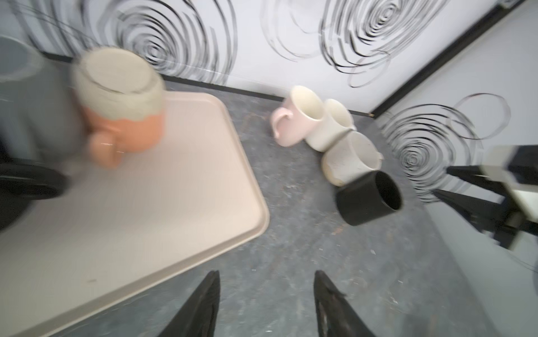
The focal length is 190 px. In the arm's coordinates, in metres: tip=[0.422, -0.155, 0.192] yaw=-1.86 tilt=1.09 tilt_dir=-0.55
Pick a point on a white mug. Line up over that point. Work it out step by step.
White mug: at (352, 158)
Where the gripper would land: (199, 292)
Gap right in the picture ≈ 0.239 m
Gap up in the picture ≈ 0.207 m
Picture right, in the arm's axes = (cos(yaw), sin(yaw)) = (cos(-1.86), sin(-1.86)) = (-0.285, -0.958)
Picture up, in the arm's axes = (-sin(yaw), cos(yaw)) = (0.958, -0.285)
Move = gap right * picture right + gap up * picture up = 0.239 * (-0.285, -0.958) + 0.207 * (0.958, -0.285) = (0.130, -0.288) m
New position = tip + move = (0.422, -0.155) + (0.130, -0.288) = (0.552, -0.443) m
Length of the move = sqrt(0.130^2 + (-0.288)^2) = 0.316 m
Lined up to begin with (within 0.02 m)? 0.316 >= 0.02, so no
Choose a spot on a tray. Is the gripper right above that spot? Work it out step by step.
Tray: at (143, 220)
Where the gripper would land: (199, 292)
Gap right in the picture ≈ -0.082 m
Gap up in the picture ≈ 0.073 m
Picture right, in the arm's axes = (cos(yaw), sin(yaw)) = (cos(-1.86), sin(-1.86)) = (-0.285, -0.958)
Picture up, in the arm's axes = (-sin(yaw), cos(yaw)) = (0.958, -0.285)
Move = gap right * picture right + gap up * picture up = -0.082 * (-0.285, -0.958) + 0.073 * (0.958, -0.285) = (0.093, 0.058) m
New position = tip + move = (0.422, -0.155) + (0.093, 0.058) = (0.515, -0.097) m
Length of the move = sqrt(0.093^2 + 0.058^2) = 0.110 m
Lined up (within 0.02 m)? 0.110 >= 0.02, so no
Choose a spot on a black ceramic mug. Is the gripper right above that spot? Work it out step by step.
Black ceramic mug: at (368, 198)
Where the gripper would land: (199, 292)
Gap right in the picture ≈ 0.268 m
Gap up in the picture ≈ 0.137 m
Picture right, in the arm's axes = (cos(yaw), sin(yaw)) = (cos(-1.86), sin(-1.86)) = (-0.285, -0.958)
Picture up, in the arm's axes = (-sin(yaw), cos(yaw)) = (0.958, -0.285)
Move = gap right * picture right + gap up * picture up = 0.268 * (-0.285, -0.958) + 0.137 * (0.958, -0.285) = (0.055, -0.296) m
New position = tip + move = (0.422, -0.155) + (0.055, -0.296) = (0.477, -0.451) m
Length of the move = sqrt(0.055^2 + (-0.296)^2) = 0.301 m
Lined up (within 0.02 m)? 0.301 >= 0.02, so no
